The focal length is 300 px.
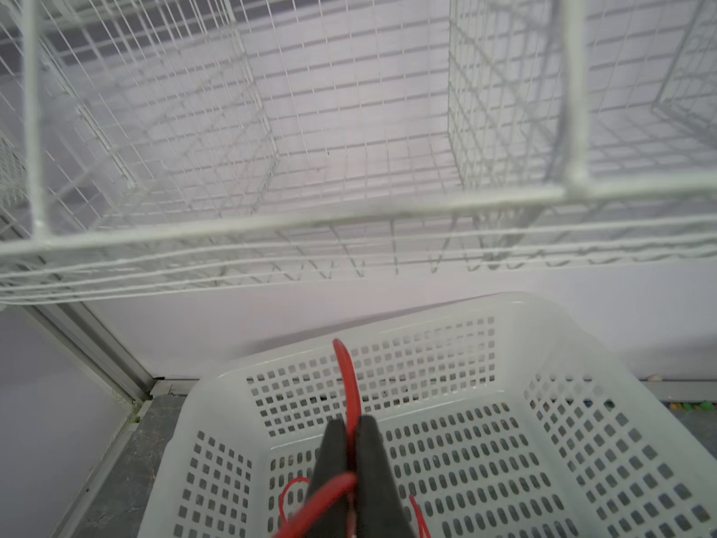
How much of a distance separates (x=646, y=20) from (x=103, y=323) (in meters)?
0.556

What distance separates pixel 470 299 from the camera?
0.998 ft

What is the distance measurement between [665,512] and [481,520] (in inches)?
4.75

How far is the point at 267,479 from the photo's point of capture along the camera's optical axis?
0.987 feet

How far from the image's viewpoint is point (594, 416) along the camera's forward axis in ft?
0.812

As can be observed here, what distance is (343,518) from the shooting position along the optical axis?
6.1cm

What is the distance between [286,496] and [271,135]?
0.990ft

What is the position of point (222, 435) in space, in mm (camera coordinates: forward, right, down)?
(277, -127, 144)

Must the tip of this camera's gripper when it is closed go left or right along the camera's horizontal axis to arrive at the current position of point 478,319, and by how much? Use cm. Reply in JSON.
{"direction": "right", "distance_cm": 12.1}

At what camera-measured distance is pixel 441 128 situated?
204 millimetres

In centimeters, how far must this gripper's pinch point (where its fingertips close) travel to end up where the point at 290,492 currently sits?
25.6

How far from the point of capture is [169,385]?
0.426 metres

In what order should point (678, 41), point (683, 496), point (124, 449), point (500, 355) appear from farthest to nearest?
point (124, 449) → point (500, 355) → point (683, 496) → point (678, 41)

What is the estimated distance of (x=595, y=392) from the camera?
0.805 feet

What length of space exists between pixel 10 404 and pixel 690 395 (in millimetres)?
688

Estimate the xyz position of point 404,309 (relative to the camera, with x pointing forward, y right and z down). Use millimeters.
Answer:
(316, 47, 38)

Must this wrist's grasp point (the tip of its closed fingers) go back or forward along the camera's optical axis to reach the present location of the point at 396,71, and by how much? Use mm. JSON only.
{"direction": "forward", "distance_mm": 88}

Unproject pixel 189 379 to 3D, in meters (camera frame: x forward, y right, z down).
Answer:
(0.428, -0.245, 0.149)

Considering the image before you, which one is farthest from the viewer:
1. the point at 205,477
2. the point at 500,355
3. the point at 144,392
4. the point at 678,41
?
the point at 144,392

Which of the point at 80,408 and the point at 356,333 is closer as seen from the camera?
the point at 356,333

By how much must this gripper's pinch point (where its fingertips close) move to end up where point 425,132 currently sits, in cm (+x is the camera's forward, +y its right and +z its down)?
(11.2, 5.0, -13.6)

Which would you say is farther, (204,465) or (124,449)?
(124,449)

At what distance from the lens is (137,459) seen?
1.129ft

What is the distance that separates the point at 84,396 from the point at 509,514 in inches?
19.20

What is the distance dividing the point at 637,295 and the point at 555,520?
193mm

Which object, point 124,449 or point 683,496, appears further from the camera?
point 124,449

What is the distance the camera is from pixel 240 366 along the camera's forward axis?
0.284 metres
